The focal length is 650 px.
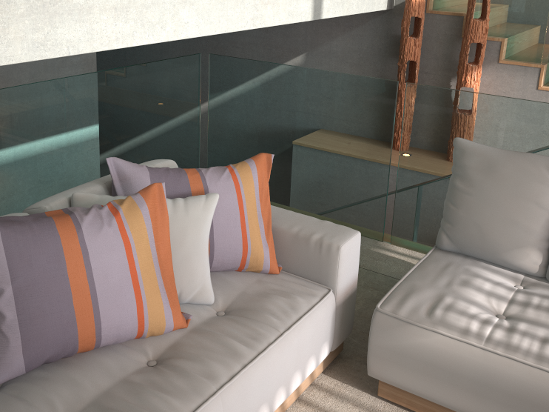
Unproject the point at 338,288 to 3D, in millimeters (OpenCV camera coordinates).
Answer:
(251, 321, 2655)

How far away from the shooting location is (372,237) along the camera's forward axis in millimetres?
4031

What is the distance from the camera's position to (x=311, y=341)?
2.51 metres

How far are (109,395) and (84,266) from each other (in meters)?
0.38

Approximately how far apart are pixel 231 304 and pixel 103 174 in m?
1.62

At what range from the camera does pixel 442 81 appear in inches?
219

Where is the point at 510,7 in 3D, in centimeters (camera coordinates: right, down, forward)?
(189, -158, 518)

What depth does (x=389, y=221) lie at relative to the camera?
5.63 meters

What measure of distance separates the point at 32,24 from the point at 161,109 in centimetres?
159

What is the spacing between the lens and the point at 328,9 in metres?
4.57

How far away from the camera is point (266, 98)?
163 inches

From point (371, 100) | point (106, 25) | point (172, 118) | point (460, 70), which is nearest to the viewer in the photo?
point (106, 25)

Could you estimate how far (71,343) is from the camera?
2045 mm

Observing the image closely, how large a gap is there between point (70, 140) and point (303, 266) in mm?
1580

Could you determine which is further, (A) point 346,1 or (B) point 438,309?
(A) point 346,1

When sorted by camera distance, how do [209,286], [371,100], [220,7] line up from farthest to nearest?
[371,100]
[220,7]
[209,286]

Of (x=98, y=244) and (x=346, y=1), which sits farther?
(x=346, y=1)

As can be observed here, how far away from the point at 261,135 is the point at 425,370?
2155mm

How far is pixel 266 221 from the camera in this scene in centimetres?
268

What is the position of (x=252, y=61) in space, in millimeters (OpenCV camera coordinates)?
(-138, -921, 4103)

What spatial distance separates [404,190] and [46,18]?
2.20m

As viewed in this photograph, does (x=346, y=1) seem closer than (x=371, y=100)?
No

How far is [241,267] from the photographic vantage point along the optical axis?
105 inches
